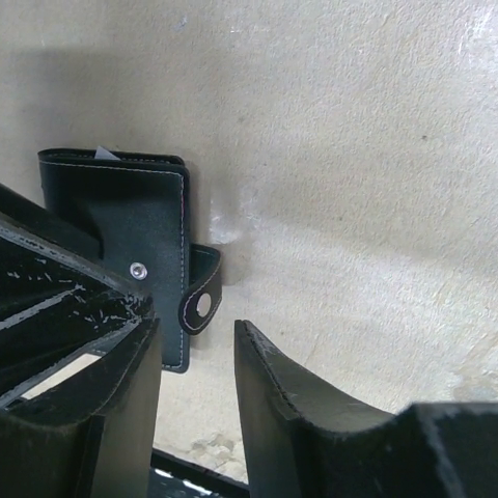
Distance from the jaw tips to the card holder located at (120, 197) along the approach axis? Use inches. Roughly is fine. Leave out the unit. 3
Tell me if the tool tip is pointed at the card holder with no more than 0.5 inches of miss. No
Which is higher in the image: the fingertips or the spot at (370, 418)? The fingertips
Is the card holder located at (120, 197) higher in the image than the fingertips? Yes
